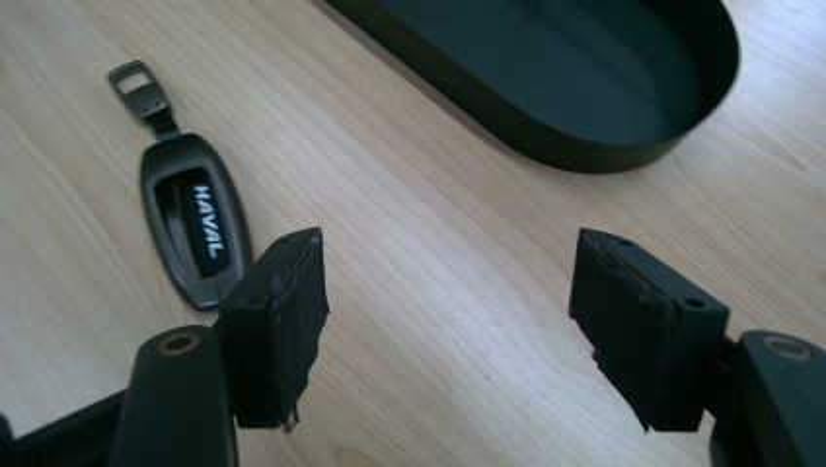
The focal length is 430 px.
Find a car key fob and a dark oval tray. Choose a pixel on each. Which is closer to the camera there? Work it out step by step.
Car key fob: at (193, 209), depth ≈ 19.1 cm
Dark oval tray: at (589, 78), depth ≈ 25.0 cm
Comparison: 19.1 < 25.0
Answer: car key fob
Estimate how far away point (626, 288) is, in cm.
7.9
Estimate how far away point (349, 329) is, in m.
0.192
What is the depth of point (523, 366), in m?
0.192
